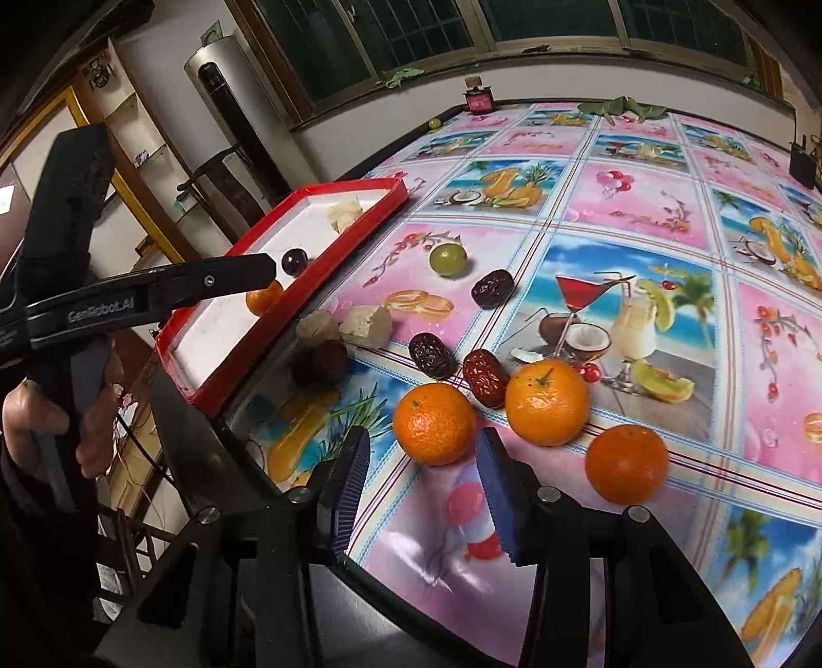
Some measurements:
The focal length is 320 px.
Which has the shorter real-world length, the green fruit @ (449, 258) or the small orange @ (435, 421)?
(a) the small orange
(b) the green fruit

b

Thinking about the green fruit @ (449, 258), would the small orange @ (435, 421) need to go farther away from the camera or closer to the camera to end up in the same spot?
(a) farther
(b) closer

a

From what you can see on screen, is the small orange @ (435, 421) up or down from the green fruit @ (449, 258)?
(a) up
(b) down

b

